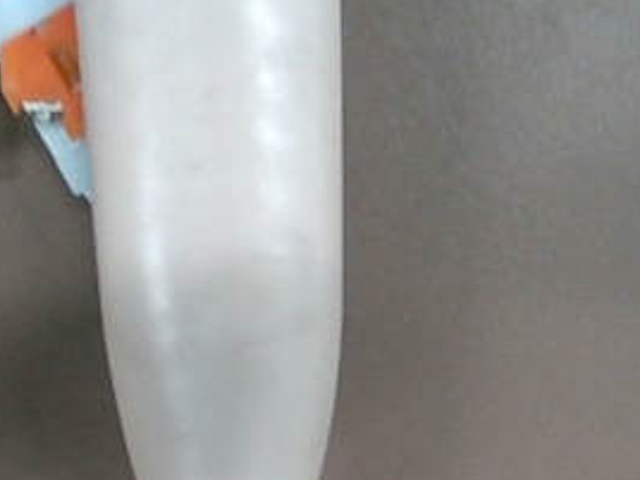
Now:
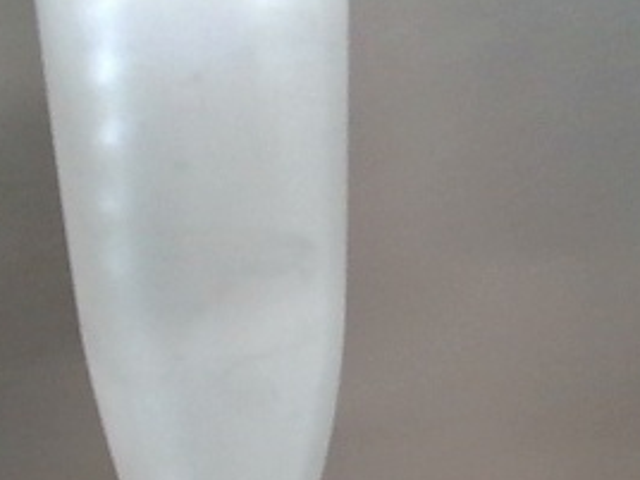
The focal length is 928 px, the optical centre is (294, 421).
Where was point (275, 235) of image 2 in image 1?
moved
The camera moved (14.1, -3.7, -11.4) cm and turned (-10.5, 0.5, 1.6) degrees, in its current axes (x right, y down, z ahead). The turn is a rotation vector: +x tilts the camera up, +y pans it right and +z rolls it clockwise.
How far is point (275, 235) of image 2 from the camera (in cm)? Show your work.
Same point in image 1: it moved, so can't triangulate
Depth ~ 14.3 cm
